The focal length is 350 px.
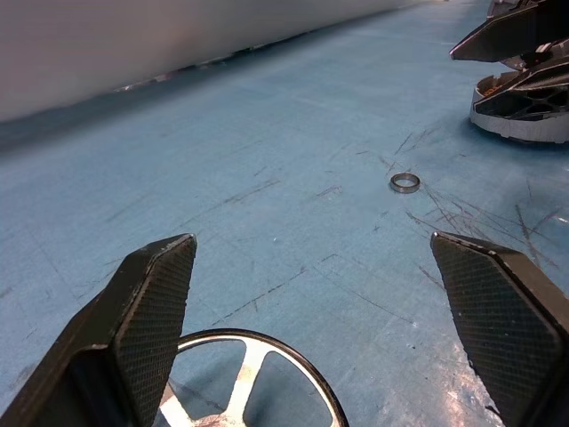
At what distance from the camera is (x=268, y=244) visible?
0.716 ft

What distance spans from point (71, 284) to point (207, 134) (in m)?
0.20

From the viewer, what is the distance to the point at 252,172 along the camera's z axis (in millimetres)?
288

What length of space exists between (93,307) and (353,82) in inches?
16.43

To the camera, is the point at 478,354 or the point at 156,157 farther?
the point at 156,157

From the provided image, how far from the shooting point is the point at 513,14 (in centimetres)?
21.5

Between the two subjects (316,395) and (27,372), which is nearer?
(316,395)

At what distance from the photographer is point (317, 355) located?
15.6 cm

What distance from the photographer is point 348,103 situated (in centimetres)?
37.6

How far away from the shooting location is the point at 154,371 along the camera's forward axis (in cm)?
7.5

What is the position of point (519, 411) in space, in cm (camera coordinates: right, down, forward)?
(4.6, 3.9, 6.9)

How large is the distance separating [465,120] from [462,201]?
0.13 m

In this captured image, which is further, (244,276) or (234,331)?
(244,276)

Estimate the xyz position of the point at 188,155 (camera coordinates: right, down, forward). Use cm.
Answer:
(-9.0, -5.6, 32.5)

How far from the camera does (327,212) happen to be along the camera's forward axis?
23.7 cm

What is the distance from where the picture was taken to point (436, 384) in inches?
5.53

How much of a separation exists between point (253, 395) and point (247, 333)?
39 mm

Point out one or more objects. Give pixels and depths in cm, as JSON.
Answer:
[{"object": "rotor", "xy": [253, 378], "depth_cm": 11.6}, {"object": "motor housing", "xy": [522, 124], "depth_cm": 25.7}]
